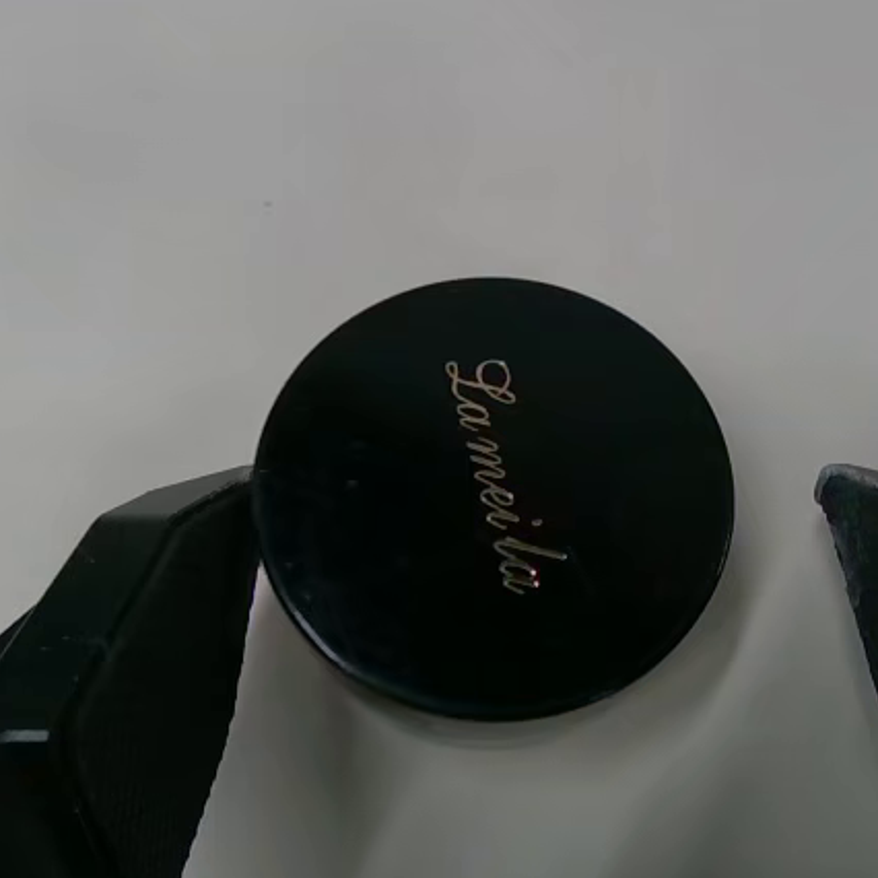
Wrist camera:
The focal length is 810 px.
required jaw opening for the round compact - 0.049 metres
